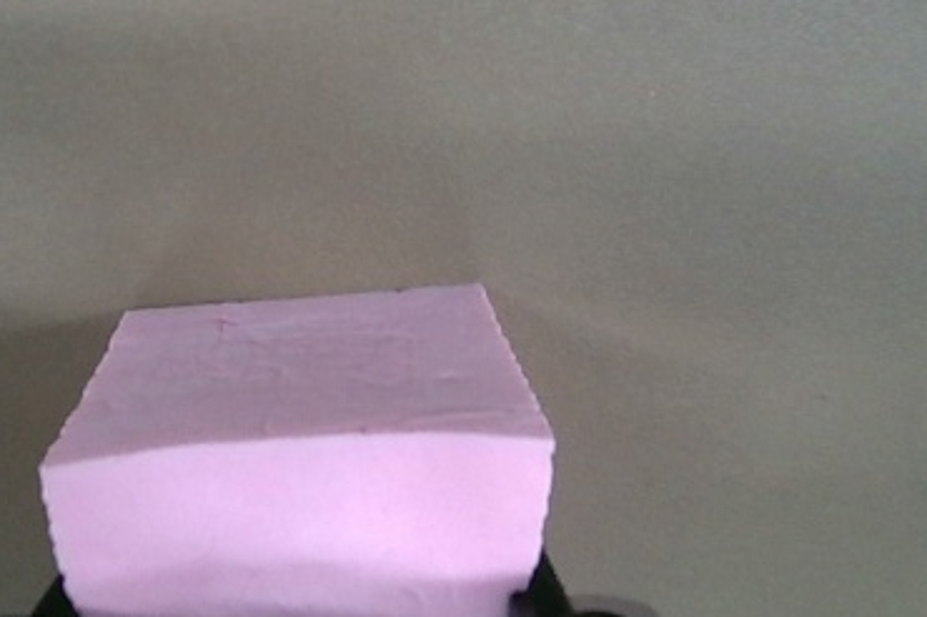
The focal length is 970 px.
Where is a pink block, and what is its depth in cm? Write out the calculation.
Pixel: (299, 490)
Opposite edges: (58, 557), (541, 530)
Span in pixels = sqrt((541 - 58)^2 + (557 - 530)^2) = 484 px
True span ≈ 5.9 cm
Distance from the camera = focal length * true span / span in pixels = 970 * 5.9 / 484 = 11.8 cm
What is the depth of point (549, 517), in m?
0.18
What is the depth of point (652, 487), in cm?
18.5
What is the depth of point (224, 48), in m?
0.16
